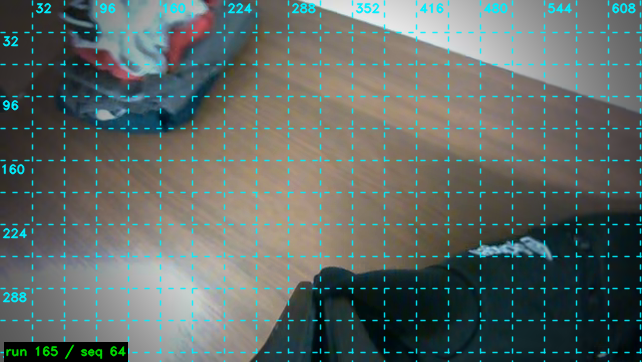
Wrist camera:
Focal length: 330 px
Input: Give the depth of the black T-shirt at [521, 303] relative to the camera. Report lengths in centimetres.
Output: 26.1
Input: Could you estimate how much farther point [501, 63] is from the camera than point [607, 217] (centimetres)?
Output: 11.4
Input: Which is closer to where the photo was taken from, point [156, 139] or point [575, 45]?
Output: point [575, 45]
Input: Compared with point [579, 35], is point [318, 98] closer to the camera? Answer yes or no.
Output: no
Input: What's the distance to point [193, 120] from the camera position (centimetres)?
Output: 53.9
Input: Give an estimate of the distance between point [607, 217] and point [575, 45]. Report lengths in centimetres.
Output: 19.2
